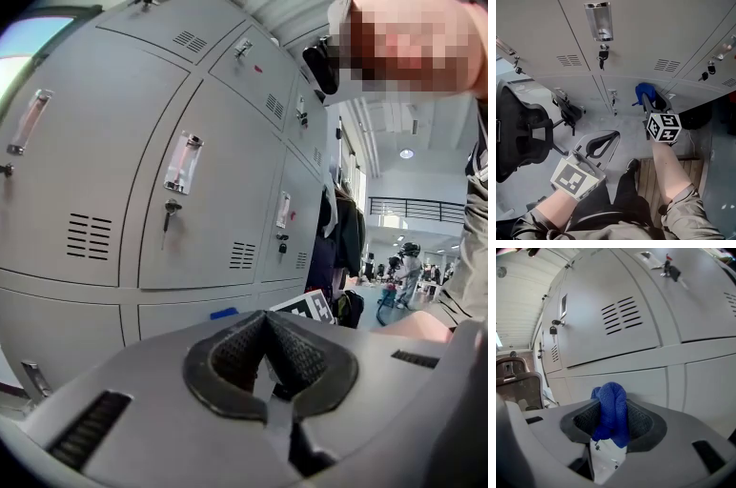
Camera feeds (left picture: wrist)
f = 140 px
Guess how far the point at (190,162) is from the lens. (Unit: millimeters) 230 mm
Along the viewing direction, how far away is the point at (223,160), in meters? 0.270 m
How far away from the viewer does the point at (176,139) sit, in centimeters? 20.8 cm
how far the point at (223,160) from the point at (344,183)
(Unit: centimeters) 405.8 cm
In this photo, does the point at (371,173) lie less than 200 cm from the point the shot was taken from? no
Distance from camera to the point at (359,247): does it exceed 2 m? no
